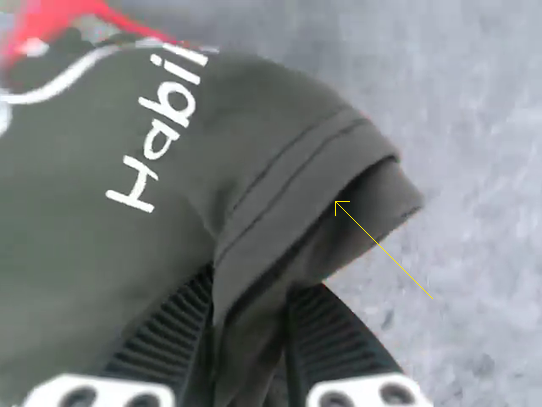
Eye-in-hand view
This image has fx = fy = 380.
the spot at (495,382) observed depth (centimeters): 21.5
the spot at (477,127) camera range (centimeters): 21.5
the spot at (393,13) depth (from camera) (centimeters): 21.0
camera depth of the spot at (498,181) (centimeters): 21.7
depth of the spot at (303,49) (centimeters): 20.4
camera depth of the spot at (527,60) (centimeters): 21.9
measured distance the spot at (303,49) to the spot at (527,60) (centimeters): 13.0
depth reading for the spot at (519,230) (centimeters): 21.7
